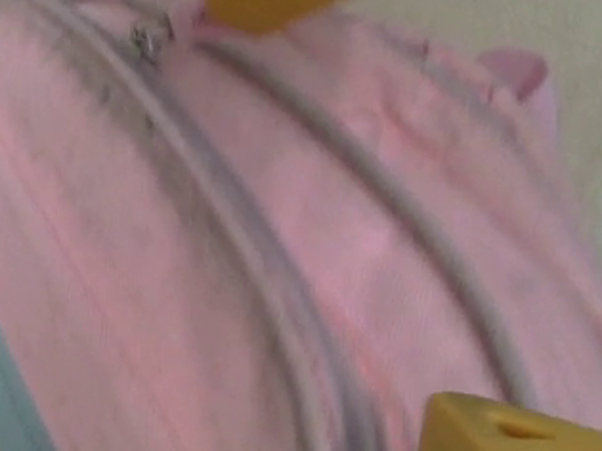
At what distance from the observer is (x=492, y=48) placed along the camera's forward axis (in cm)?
33.2

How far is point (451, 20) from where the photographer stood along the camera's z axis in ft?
1.13

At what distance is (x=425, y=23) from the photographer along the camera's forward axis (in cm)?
34.5

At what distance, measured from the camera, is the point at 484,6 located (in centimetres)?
34.4

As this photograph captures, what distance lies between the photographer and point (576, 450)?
81mm

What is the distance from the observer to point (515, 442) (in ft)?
0.27

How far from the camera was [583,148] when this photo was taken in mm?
303

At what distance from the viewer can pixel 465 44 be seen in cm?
33.6

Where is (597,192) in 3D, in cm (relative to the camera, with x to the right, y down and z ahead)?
(10.7, -1.3, 29.4)

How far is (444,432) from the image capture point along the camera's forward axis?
3.58 inches
